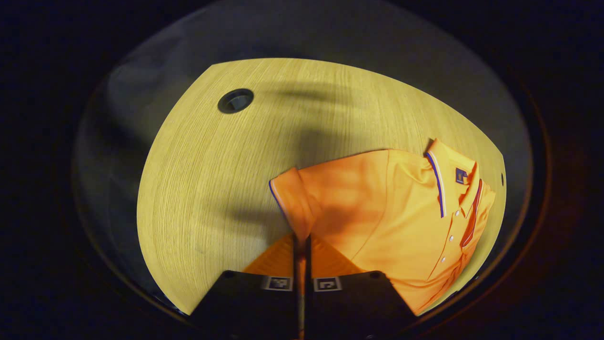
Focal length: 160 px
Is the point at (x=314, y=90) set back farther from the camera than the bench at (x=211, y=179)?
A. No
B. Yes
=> B
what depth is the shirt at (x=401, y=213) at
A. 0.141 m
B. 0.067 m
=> A
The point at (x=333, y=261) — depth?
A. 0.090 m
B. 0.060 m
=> A
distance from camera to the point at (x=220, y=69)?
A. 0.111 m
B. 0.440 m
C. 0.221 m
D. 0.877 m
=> C
